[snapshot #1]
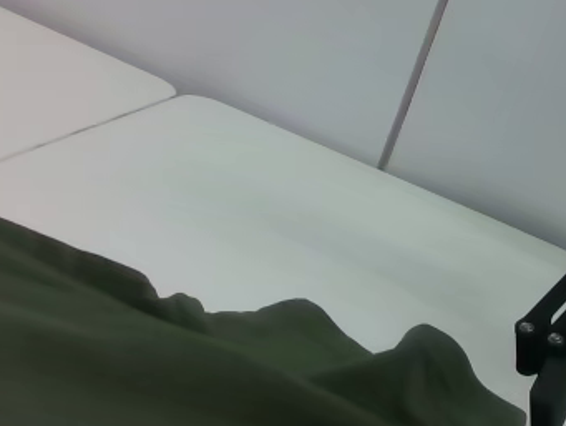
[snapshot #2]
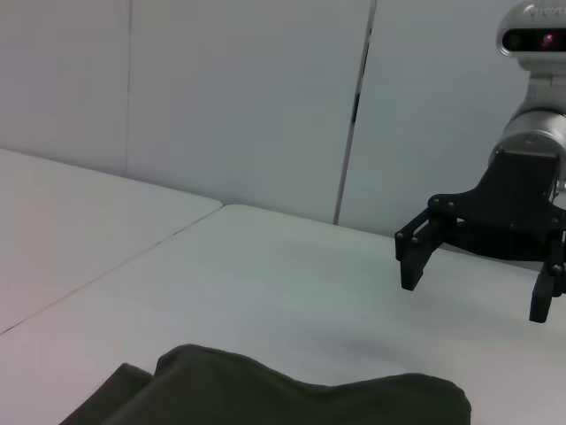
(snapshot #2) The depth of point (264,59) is 0.797 metres.
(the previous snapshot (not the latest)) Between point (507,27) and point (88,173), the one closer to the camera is point (88,173).
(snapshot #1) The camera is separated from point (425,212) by 0.770 metres.
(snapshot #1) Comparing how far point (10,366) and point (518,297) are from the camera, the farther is point (518,297).
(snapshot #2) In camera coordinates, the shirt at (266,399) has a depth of 0.405 metres.
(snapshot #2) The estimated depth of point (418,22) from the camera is 0.719 metres.
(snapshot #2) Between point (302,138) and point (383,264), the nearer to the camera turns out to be point (383,264).
